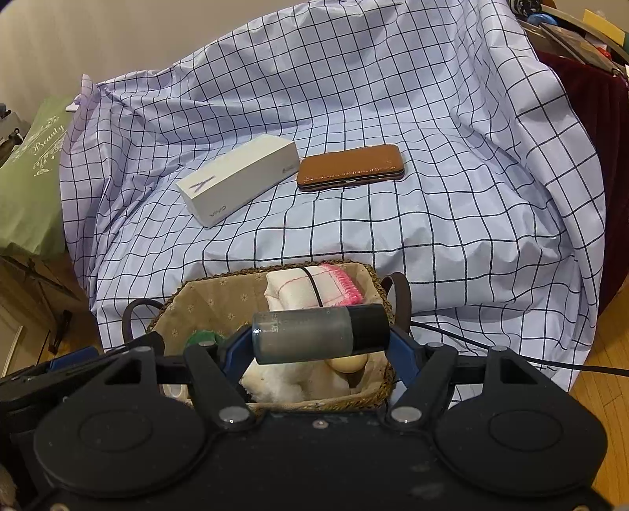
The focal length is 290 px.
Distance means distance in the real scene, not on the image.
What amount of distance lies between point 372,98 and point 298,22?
0.227m

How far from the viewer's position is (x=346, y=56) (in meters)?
0.495

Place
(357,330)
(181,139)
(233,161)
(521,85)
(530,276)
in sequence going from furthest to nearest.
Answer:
(181,139) > (233,161) > (530,276) > (521,85) > (357,330)

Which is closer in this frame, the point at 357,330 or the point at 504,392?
the point at 504,392

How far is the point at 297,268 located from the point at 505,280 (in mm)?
234

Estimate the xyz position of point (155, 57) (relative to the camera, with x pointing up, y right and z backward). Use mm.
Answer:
(486, -403, -494)

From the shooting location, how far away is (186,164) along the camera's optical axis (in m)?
0.595

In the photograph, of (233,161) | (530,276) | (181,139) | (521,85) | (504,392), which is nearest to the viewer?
(504,392)

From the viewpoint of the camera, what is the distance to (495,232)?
0.937 feet

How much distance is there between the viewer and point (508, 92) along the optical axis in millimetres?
250

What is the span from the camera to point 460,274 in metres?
0.288

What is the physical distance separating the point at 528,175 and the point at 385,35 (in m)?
0.395

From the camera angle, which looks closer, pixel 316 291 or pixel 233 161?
pixel 316 291

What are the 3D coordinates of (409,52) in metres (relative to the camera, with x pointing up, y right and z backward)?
(0.403, 0.169, -0.450)

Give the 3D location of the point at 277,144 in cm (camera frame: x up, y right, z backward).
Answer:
(17.8, -7.1, -42.8)

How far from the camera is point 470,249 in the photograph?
0.285 meters

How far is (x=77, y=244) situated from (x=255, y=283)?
0.394 meters

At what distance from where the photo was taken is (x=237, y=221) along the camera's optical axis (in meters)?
0.400

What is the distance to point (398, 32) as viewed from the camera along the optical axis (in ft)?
1.404

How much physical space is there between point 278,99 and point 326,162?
0.875 ft

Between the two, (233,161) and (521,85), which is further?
(233,161)

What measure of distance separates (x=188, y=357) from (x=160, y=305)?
0.255 m

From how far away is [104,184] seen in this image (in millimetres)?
452
